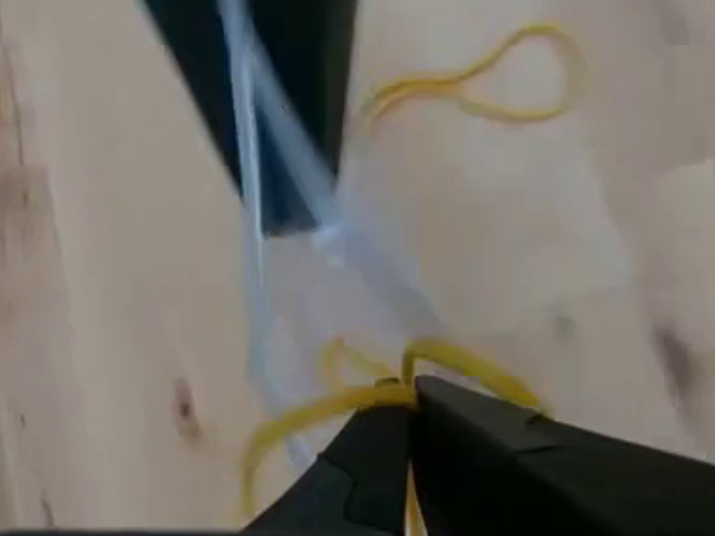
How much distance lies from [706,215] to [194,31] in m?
0.214

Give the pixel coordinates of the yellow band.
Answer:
(392,394)

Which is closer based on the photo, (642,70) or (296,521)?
(296,521)

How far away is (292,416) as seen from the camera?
0.781ft

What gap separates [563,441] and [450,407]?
0.76 inches

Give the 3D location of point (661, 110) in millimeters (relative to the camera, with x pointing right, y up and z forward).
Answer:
(117, 61, 239)

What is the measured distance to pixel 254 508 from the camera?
0.234 metres

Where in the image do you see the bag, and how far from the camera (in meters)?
(307, 275), 0.247 meters

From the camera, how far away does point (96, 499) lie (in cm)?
24.3

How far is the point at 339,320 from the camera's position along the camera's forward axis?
0.242 meters

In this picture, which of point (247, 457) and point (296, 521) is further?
point (247, 457)

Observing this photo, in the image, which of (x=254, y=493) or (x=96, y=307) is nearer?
(x=254, y=493)

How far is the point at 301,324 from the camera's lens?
0.244 m

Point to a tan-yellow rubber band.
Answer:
(317, 416)

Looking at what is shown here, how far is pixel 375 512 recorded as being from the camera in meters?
0.061

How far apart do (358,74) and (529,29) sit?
0.234 ft

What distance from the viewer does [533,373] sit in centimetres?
22.9

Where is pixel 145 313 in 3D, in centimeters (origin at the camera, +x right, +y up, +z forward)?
(-8.9, -1.9, 25.4)

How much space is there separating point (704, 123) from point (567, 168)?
2.11 inches

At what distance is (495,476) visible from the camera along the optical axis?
2.65 inches
